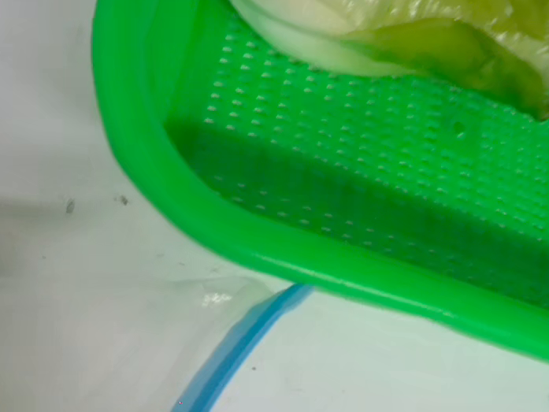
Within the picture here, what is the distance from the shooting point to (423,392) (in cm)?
26.9

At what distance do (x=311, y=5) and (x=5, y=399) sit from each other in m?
0.21

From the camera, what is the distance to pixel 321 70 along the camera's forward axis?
301 millimetres

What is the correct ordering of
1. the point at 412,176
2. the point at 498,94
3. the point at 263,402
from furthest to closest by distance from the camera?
the point at 412,176 > the point at 498,94 > the point at 263,402

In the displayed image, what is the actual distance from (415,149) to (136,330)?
17.6 cm

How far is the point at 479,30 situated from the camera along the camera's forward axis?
0.25 metres

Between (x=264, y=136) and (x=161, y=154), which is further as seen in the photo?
(x=264, y=136)

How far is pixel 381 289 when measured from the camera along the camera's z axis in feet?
0.55

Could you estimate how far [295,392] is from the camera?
0.24 metres

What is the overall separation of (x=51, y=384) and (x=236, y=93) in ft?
0.53

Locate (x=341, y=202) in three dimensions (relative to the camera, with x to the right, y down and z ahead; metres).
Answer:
(0.032, 0.000, 0.283)

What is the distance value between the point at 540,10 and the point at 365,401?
17.2 cm

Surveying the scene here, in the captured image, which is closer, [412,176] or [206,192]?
[206,192]

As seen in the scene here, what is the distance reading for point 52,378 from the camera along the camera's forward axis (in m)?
0.21

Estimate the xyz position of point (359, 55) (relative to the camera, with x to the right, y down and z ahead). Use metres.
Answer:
(0.037, -0.065, 0.272)

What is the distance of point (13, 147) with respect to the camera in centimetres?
23.3

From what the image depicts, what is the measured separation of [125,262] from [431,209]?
16.4cm

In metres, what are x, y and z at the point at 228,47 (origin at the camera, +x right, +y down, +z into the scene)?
(-0.026, -0.075, 0.286)

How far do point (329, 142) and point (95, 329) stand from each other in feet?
0.49

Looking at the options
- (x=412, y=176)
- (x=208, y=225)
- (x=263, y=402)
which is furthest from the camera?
(x=412, y=176)

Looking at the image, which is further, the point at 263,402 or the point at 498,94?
the point at 498,94

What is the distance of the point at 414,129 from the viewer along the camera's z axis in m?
0.31

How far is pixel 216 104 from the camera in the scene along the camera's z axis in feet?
0.90
